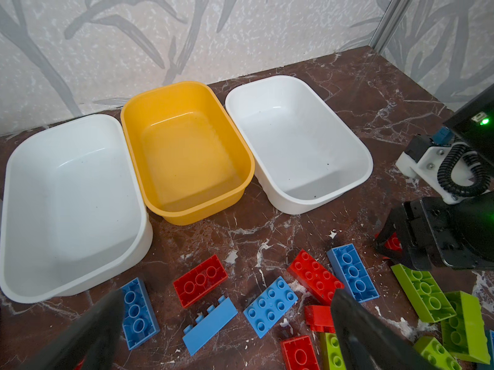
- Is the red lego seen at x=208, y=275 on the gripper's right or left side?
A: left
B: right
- A
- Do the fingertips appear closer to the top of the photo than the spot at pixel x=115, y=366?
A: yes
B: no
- A
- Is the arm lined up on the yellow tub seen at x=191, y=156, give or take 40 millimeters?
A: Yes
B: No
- B
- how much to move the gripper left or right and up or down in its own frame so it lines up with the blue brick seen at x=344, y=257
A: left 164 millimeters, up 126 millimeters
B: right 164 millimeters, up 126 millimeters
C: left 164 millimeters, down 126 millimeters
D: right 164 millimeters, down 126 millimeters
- D
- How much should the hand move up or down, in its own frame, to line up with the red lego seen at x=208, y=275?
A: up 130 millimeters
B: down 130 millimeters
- B
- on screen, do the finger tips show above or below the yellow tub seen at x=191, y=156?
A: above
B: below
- B
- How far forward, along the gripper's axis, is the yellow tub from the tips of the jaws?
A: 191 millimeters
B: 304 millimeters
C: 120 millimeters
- B
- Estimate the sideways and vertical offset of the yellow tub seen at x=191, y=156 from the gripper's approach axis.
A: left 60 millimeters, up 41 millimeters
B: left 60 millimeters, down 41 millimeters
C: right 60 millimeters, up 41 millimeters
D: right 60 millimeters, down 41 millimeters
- B
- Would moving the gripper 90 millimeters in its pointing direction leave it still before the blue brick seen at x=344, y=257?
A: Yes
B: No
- A
